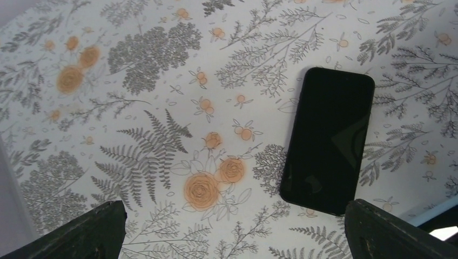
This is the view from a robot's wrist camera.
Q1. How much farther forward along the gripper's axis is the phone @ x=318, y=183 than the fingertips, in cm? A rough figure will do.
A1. about 12 centimetres

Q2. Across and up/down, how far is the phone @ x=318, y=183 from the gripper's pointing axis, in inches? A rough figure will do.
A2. right 3 inches and down 3 inches

